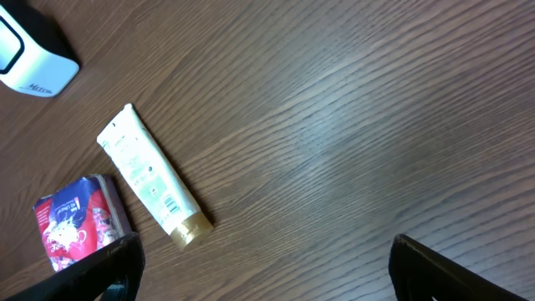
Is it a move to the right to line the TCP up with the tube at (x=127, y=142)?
No
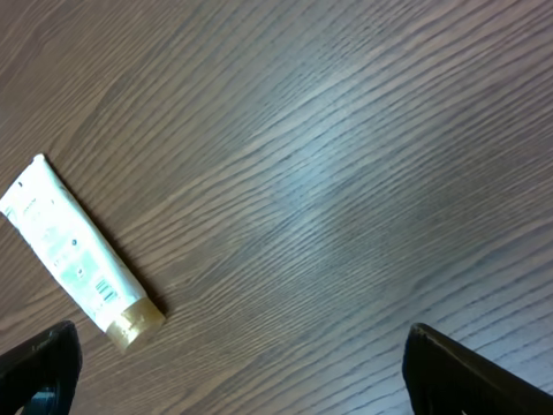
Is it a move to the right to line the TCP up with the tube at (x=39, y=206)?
No
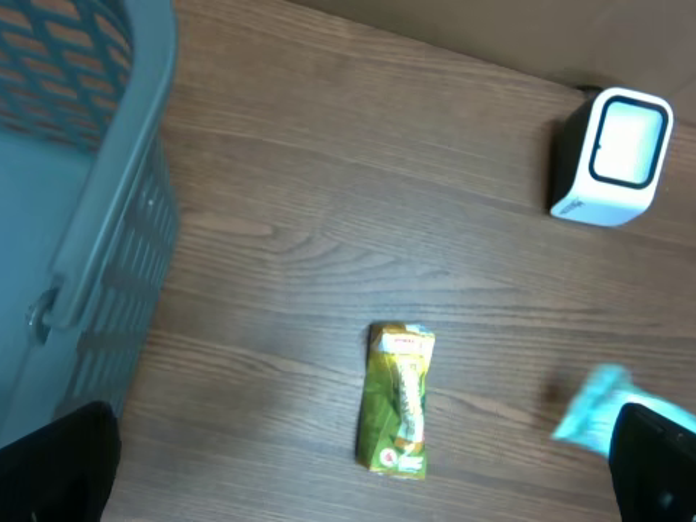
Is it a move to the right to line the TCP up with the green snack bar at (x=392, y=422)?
Yes
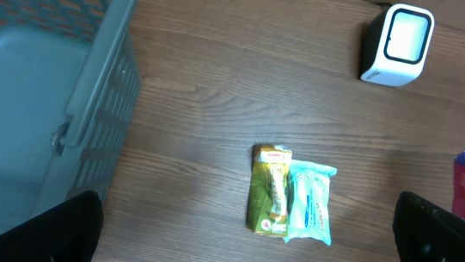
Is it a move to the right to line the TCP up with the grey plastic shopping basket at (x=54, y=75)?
No
